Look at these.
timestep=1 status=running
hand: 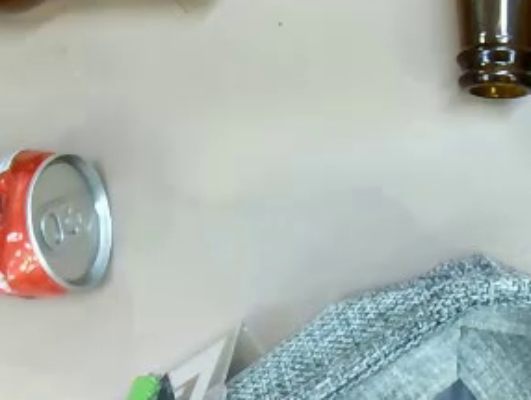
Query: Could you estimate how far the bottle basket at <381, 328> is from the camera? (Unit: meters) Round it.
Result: about 0.18 m
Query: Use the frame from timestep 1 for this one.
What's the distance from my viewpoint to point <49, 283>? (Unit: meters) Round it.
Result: about 0.23 m
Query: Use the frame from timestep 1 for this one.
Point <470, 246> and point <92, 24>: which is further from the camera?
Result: point <92, 24>
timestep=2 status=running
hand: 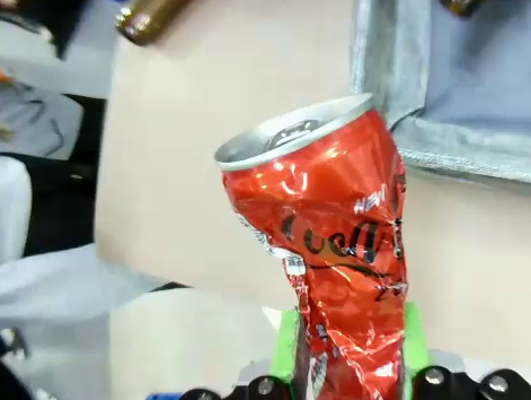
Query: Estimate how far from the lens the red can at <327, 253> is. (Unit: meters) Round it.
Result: about 0.11 m
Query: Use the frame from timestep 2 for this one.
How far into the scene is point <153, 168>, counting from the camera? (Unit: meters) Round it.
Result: about 0.43 m
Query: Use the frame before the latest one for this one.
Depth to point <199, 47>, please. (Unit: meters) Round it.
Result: about 0.26 m
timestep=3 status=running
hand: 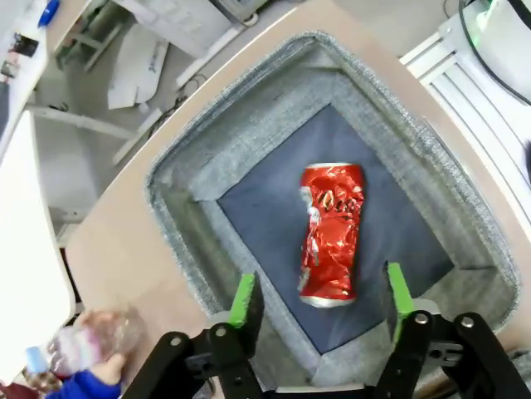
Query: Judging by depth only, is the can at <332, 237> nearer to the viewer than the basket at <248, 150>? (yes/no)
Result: yes
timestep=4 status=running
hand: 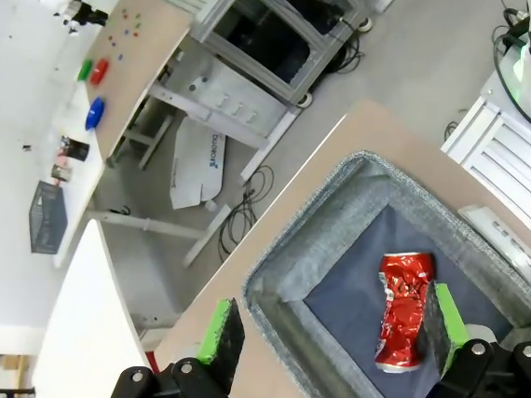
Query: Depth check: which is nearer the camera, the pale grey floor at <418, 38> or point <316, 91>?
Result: the pale grey floor at <418, 38>
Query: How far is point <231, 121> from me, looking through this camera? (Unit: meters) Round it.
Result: about 1.43 m
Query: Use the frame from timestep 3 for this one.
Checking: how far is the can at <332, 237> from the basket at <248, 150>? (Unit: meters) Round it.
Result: about 0.13 m
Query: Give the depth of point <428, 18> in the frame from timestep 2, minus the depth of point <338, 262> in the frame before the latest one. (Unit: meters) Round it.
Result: 0.04 m
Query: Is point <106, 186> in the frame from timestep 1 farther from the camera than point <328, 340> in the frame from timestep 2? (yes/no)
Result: yes
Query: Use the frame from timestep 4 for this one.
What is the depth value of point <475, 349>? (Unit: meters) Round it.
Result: about 0.08 m
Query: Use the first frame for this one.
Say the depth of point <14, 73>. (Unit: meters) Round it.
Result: about 0.28 m
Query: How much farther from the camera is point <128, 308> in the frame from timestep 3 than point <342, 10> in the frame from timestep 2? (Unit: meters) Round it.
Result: 0.07 m
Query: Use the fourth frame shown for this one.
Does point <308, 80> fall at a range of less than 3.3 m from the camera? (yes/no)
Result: yes
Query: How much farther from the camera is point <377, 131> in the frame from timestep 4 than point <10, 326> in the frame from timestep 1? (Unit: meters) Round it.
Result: 0.14 m
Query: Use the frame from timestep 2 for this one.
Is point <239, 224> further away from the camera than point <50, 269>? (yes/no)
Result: no
